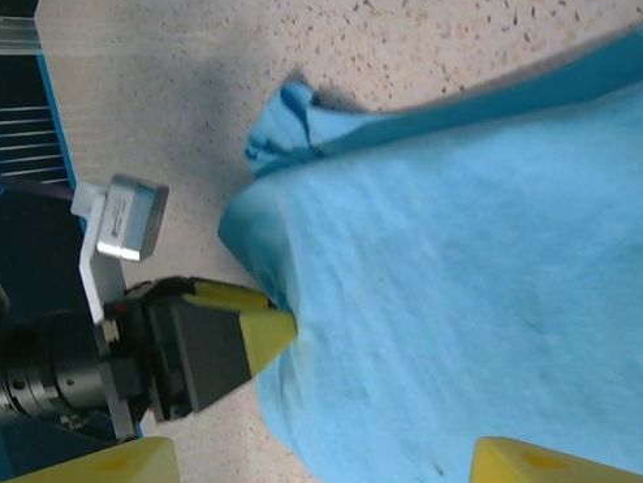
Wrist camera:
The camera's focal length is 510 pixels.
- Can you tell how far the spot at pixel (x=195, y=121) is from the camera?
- Maybe 37.9 centimetres.
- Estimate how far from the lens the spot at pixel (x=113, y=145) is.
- Roughly 54.6 centimetres from the viewpoint.
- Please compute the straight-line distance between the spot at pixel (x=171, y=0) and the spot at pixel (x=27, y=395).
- My estimate is 27.9 centimetres.
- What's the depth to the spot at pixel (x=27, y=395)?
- About 25.9 centimetres.
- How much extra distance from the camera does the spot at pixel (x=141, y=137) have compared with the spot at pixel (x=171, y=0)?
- Depth difference is 10.4 centimetres.
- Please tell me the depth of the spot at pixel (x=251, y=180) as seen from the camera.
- 33.3 centimetres or so.
